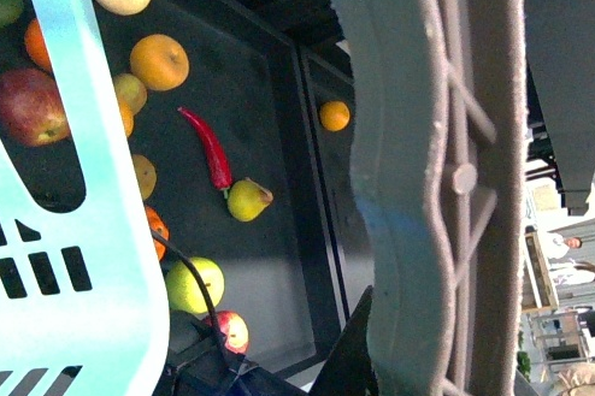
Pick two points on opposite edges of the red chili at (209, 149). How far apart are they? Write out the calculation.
Real span ≈ 13.8 cm
Edges: (191, 109), (228, 188)
Span in pixels = √((228 − 191)² + (188 − 109)²) = 87 px
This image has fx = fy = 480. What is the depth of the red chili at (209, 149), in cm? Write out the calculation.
Distance = focal length × real span ÷ span in pixels = 480 × 13.8 ÷ 87 = 76.1 cm
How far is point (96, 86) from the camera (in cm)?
20.1
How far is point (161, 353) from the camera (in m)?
0.229
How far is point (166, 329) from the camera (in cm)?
23.5
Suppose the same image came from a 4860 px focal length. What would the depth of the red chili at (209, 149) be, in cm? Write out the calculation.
Distance = focal length × real span ÷ span in pixels = 4860 × 13.8 ÷ 87 = 770.9 cm
